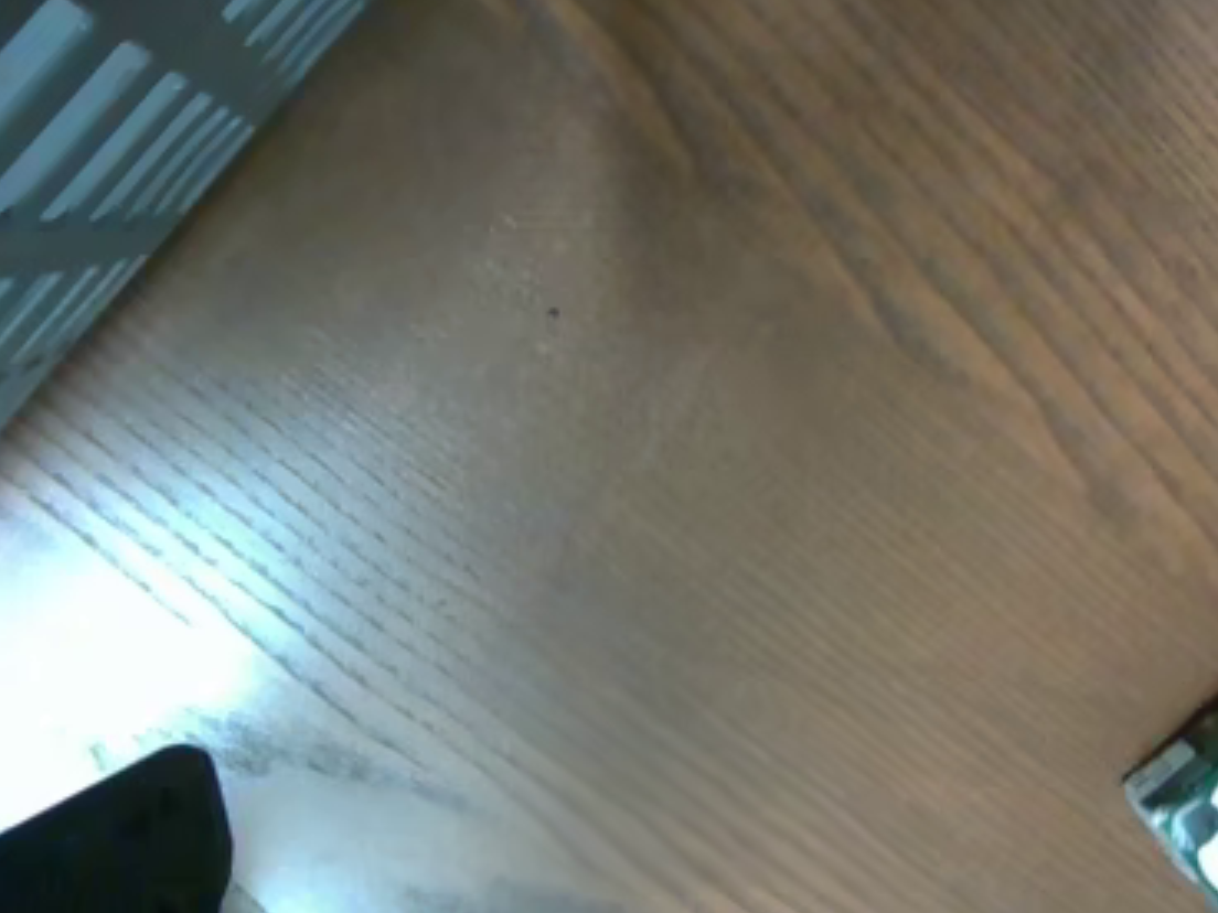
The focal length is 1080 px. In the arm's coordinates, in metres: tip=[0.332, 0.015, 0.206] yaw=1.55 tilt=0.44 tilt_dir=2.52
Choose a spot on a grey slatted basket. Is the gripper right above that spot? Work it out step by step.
Grey slatted basket: pixel (4, 21)
Spot straight below the gripper: (536, 478)
Error right in the image ≈ -0.068 m
Error up in the image ≈ 0.074 m
Image right, in the arm's axes = (cos(yaw), sin(yaw)) = (cos(1.55), sin(1.55)) = (0.021, 1.000)
Image up, in the arm's axes = (-sin(yaw), cos(yaw)) = (-1.000, 0.021)
Move = error right * image right + error up * image up = -0.068 * (0.021, 1.000) + 0.074 * (-1.000, 0.021) = (-0.075, -0.066) m
Target = tip + move = (0.332, 0.015) + (-0.075, -0.066) = (0.257, -0.051) m
Length of the move = sqrt((-0.075)^2 + (-0.066)^2) = 0.100 m
Lined up (within 0.02 m)? 0.100 >= 0.02, so no
